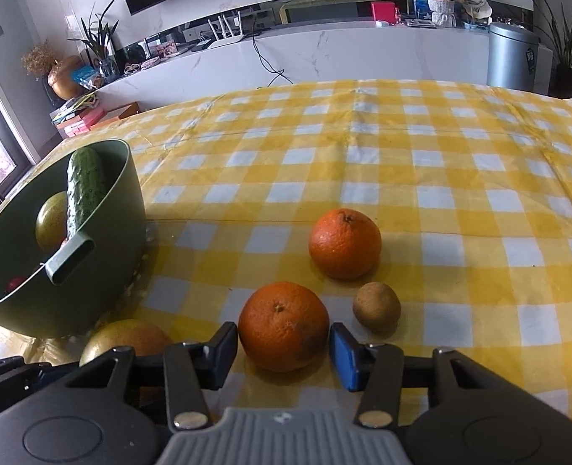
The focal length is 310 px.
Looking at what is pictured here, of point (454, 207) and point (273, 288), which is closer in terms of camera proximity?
point (273, 288)

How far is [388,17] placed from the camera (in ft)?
4.233

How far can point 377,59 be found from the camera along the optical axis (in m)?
1.365

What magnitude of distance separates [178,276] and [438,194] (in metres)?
0.213

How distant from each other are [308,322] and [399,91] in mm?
372

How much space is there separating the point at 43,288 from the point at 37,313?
0.95 inches

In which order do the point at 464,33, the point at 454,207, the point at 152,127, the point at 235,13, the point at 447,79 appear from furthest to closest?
the point at 235,13 > the point at 447,79 > the point at 464,33 > the point at 152,127 > the point at 454,207

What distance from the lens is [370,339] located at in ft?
0.533

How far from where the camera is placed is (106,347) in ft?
0.390

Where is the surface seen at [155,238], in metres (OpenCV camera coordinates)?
(-0.115, 0.004, 0.262)

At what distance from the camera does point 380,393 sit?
0.214 feet

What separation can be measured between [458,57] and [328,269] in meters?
1.614

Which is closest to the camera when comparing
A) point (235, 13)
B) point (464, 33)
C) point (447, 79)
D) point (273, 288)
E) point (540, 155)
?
point (273, 288)

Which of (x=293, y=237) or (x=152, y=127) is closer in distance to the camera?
(x=293, y=237)

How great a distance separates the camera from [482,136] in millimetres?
282

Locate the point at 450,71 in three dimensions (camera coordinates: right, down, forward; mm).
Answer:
(831, -834, 1293)

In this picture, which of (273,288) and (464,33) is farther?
(464,33)

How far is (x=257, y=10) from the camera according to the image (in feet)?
4.898

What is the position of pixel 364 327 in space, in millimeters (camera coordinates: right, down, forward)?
(44, 53, 167)

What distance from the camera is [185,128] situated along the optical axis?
0.421m

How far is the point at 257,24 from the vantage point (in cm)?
154.9

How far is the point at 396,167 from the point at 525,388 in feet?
0.680

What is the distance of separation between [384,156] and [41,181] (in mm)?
353
